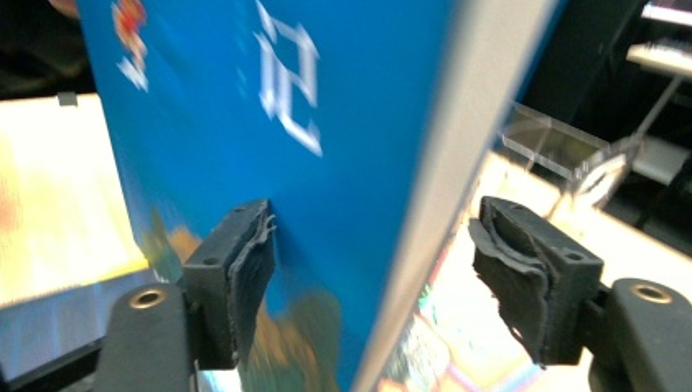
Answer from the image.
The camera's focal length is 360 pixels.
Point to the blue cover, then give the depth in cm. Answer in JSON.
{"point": [325, 122], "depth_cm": 8.3}

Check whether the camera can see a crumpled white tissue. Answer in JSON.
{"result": false}

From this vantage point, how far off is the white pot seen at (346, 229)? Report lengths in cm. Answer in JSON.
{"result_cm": null}

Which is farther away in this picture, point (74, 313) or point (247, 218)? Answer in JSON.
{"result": "point (74, 313)"}

